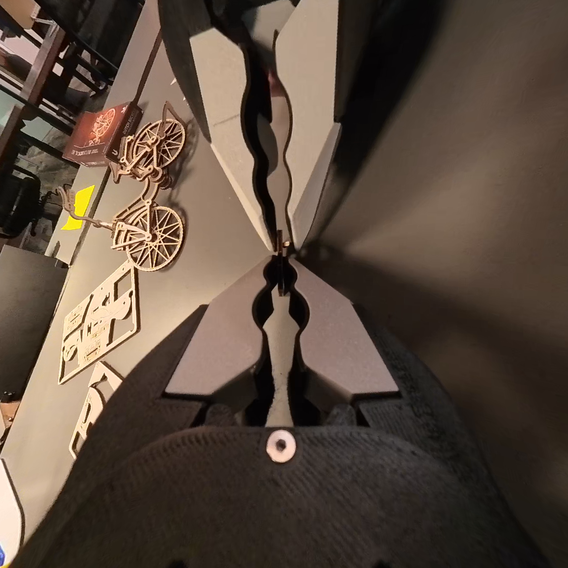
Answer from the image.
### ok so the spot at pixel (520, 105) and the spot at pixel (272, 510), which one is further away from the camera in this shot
The spot at pixel (520, 105) is further.

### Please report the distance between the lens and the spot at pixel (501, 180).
Estimated at 4.2 in.

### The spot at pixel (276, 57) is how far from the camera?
I'd estimate 3.9 in.

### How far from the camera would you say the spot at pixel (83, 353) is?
I'd estimate 10.7 in.

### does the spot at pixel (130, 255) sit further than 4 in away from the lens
Yep.

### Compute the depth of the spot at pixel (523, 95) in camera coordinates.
4.3 in or so.

